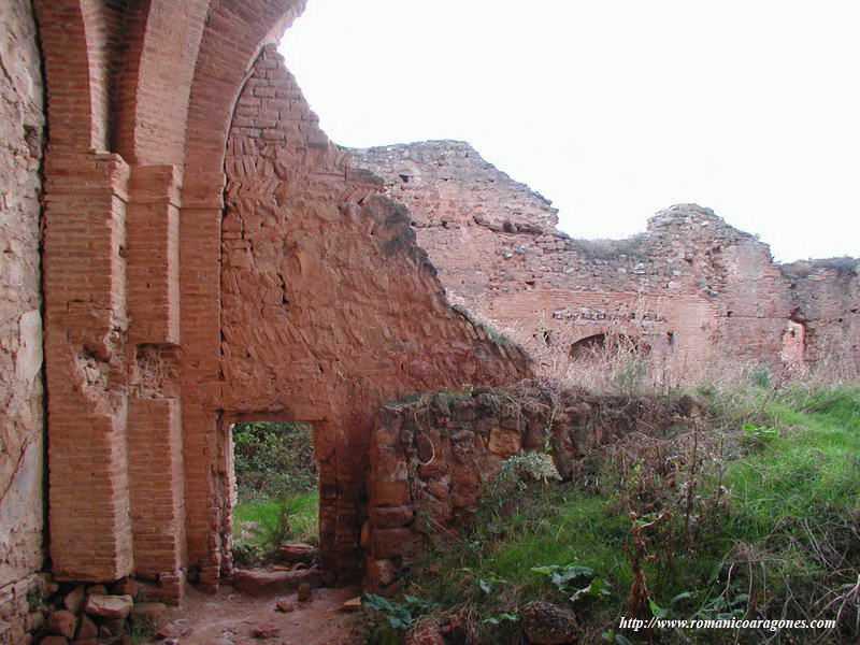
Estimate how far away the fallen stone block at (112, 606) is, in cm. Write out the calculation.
Edge pixels: (84, 604), (133, 606)
Actual span ≈ 38.1 cm
Span in pixels = √((133 - 84)² + (606 - 604)²) = 49 px
Focal length ≈ 640 px
Depth = focal length · actual span / span in pixels = 640 · 38.1 / 49 = 497.6 cm
